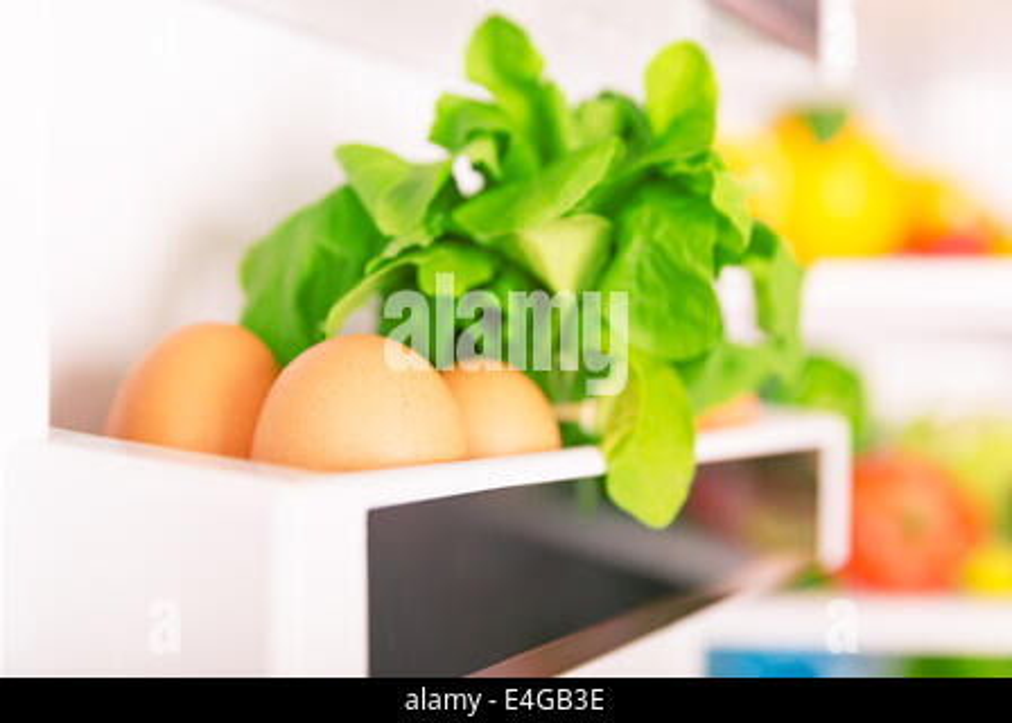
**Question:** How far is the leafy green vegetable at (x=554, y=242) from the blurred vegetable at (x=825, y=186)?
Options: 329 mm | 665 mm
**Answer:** 329 mm

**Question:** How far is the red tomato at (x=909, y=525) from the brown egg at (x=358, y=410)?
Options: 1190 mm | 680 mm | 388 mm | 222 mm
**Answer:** 388 mm

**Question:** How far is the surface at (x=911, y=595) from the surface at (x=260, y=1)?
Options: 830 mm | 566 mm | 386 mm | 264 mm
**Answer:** 386 mm

